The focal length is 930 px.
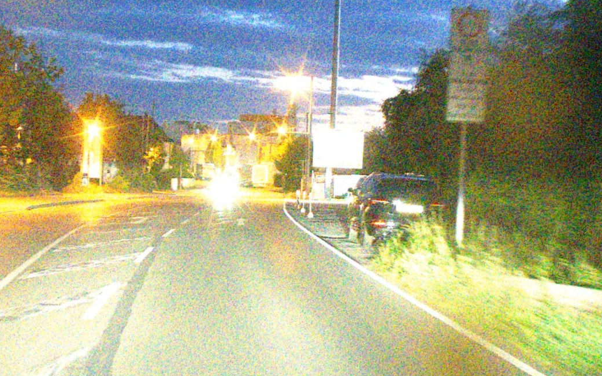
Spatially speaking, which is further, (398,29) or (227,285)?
(398,29)

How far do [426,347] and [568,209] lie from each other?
1066 centimetres

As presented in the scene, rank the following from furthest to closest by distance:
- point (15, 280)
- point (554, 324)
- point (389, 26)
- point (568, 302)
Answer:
point (389, 26)
point (15, 280)
point (568, 302)
point (554, 324)

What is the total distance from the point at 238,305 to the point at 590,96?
10.2 metres

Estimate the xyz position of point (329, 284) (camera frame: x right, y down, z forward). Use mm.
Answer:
(391, 1294, 13297)

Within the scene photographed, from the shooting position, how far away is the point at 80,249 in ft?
58.1

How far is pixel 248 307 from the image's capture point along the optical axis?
35.0ft

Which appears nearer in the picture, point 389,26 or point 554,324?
point 554,324

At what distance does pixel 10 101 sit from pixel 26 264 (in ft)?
92.6

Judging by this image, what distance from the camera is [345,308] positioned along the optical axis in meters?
11.0

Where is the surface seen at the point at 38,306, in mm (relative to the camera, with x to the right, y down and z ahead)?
(-2882, 1250, 10075)

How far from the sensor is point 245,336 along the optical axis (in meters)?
8.84

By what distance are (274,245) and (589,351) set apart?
13.2m

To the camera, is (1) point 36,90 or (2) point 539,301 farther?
(1) point 36,90

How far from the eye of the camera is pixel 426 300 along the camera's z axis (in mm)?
11654

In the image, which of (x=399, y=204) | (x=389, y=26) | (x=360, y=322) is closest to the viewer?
(x=360, y=322)

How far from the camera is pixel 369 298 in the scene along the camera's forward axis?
11.8 meters

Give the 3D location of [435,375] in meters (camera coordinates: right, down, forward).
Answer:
(1.04, 1.39, 7.40)

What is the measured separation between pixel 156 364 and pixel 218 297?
4.11m

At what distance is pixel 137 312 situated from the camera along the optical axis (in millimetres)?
10044

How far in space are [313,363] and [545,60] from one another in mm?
13399

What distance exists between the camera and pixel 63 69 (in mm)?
47249

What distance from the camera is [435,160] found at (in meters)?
37.2
